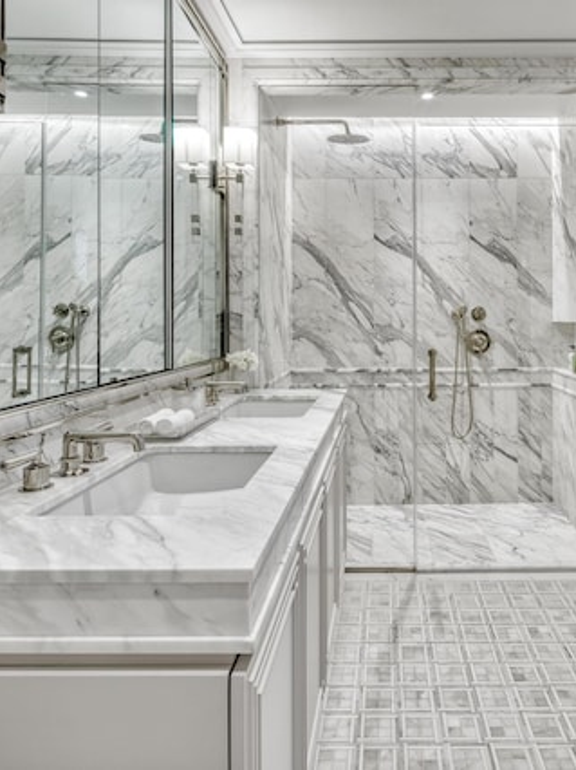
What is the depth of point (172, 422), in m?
1.87
